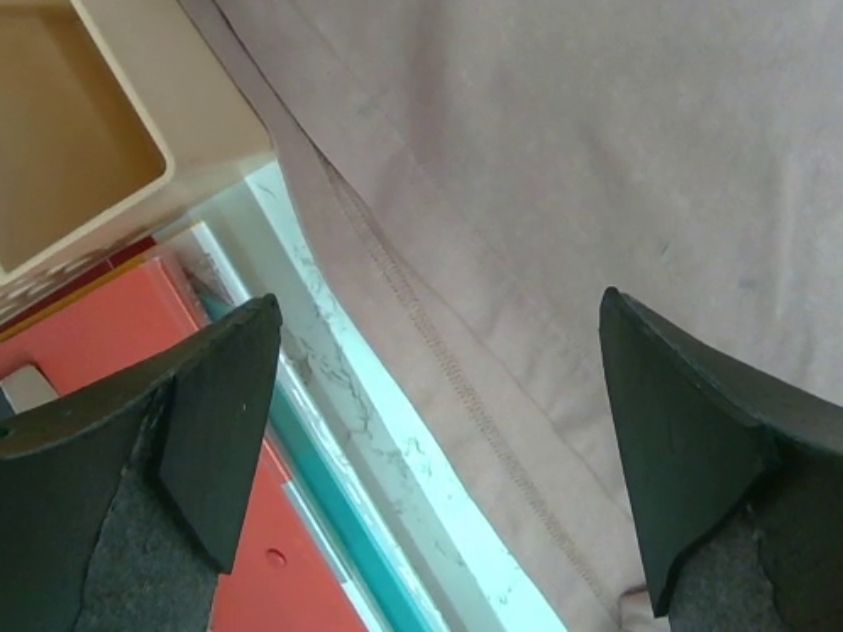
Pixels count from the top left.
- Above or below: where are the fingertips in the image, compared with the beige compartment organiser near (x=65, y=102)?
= below
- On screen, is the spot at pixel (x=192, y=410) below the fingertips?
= yes
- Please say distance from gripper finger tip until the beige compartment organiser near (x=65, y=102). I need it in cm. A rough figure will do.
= 16
